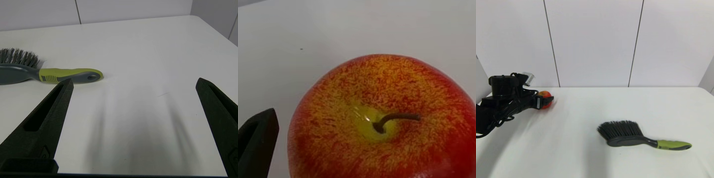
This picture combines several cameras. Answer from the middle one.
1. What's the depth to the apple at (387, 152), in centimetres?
Approx. 11.8 cm.
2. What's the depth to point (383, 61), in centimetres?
Approx. 14.3 cm.
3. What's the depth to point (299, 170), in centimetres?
Approx. 12.6 cm.
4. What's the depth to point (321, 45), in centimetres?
Approx. 24.7 cm.
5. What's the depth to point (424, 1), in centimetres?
Approx. 26.0 cm.
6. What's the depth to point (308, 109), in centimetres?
Approx. 13.6 cm.
